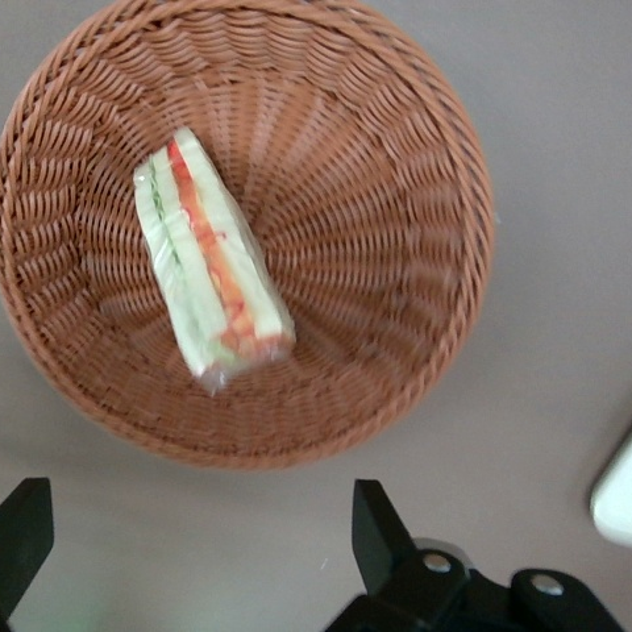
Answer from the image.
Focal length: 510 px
Q1. Is the gripper currently to the right of the wicker basket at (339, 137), so that it must move left? Write 1 for yes and 0 for no.
A1. 0

Q2. Find the depth of the wicker basket. (in centimeters) Roughly is fine.
A2. 31 cm

